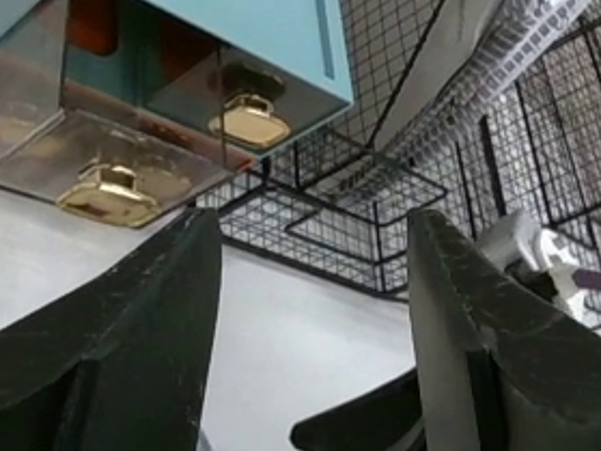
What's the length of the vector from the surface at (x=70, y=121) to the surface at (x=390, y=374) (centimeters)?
37.2

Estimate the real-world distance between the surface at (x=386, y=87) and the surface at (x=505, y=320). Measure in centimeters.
48.4

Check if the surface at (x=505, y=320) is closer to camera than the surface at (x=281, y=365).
Yes.

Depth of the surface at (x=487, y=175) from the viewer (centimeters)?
84.0

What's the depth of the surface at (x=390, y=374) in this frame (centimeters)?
61.2

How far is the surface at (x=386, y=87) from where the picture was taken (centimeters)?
56.4

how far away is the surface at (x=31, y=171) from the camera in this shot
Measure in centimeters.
32.3

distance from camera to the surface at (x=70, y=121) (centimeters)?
30.0

